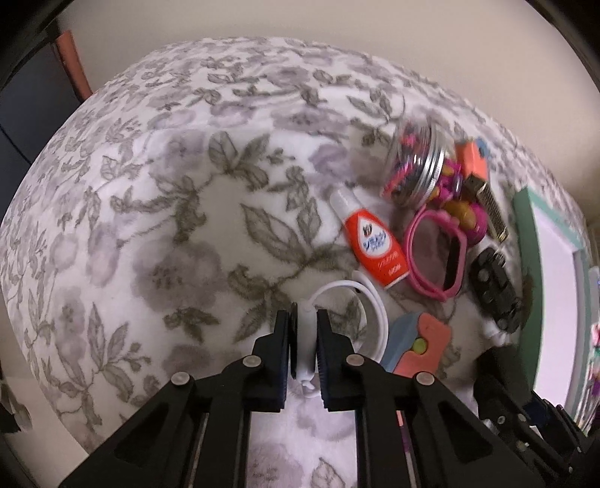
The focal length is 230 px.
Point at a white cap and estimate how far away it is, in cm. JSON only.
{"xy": [344, 202], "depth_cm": 15.5}
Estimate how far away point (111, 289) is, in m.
0.138
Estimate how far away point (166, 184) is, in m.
0.172
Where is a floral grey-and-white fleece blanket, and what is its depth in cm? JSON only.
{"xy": [173, 216], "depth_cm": 16.2}
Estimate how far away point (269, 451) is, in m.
0.109
